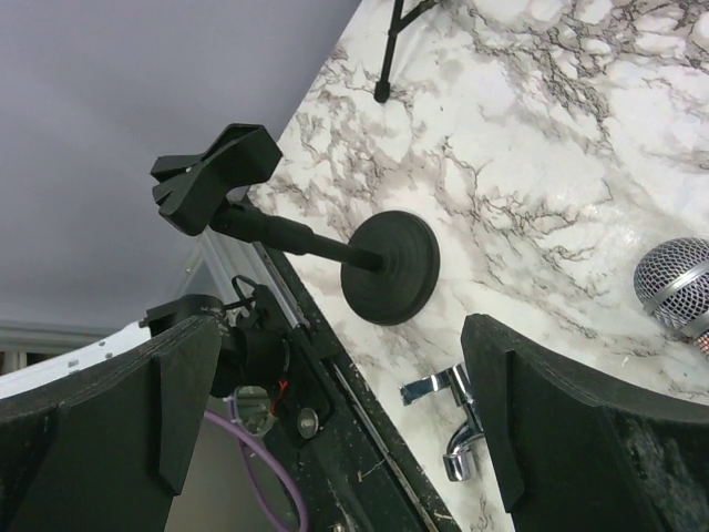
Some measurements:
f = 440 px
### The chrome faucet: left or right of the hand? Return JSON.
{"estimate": "right"}

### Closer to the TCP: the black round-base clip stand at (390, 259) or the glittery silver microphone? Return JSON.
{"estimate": "glittery silver microphone"}

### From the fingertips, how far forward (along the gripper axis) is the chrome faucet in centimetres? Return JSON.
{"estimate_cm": 6.3}

